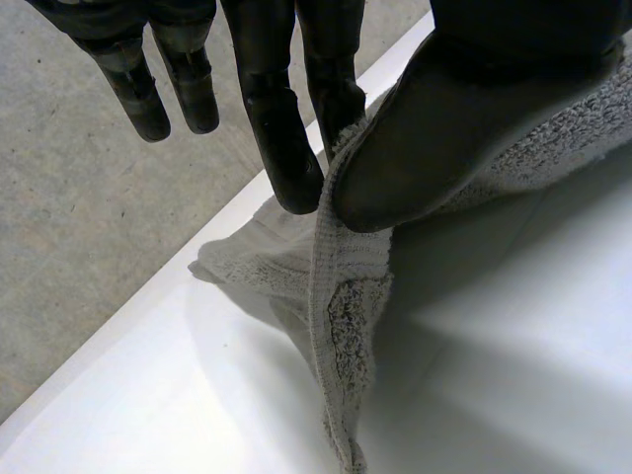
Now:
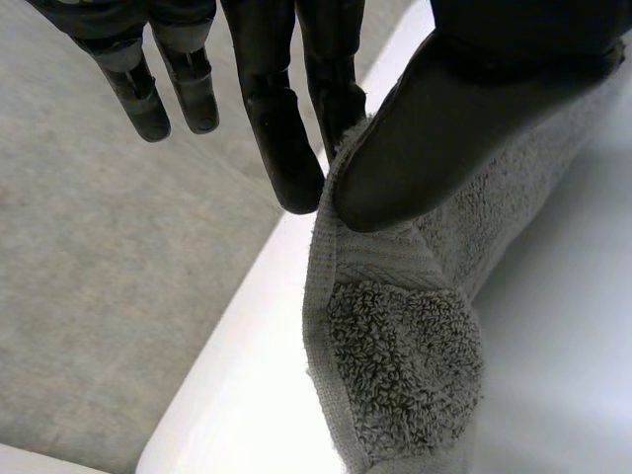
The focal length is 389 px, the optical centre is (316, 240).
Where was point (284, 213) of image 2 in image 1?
[257, 176]
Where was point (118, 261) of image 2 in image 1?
[34, 175]
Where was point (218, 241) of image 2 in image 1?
[168, 186]
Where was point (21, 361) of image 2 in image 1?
out of view
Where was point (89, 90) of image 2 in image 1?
out of view
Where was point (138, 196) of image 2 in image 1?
[79, 105]
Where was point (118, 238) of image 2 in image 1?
[39, 148]
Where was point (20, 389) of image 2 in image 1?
out of view
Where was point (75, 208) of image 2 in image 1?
out of view
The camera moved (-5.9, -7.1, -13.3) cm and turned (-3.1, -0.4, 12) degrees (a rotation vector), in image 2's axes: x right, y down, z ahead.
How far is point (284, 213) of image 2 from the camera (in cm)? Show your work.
In image 1: (257, 176)
Lens distortion: small
With the camera's turn undone = (257, 176) rotated by (3.1, 0.4, -12) degrees = (245, 168)
Disparity in y = 168 - 213 = -45 px
Pixels from centre = 168 - 240 = -72 px
Depth = (focal length · move down - pixels from centre · move ahead) / disparity = (389 · (-7.1) - (-72) · (-13.3)) / (-45) = (-2761.9 - 957.6) / (-45) = -3719.5 / (-45) = 82.7 cm
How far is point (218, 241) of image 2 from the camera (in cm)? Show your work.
In image 1: (168, 186)
Lens distortion: small
With the camera's turn undone = (168, 186) rotated by (3.1, 0.4, -12) degrees = (160, 197)
Disparity in x = 160 - 218 = -58 px
Pixels from centre = 160 - 316 = -156 px
Depth = (focal length · move right - pixels from centre · move ahead) / disparity = (389 · (-5.9) - (-156) · (-13.3)) / (-58) = (-2295.1 - 2074.8) / (-58) = -4369.9 / (-58) = 75.3 cm
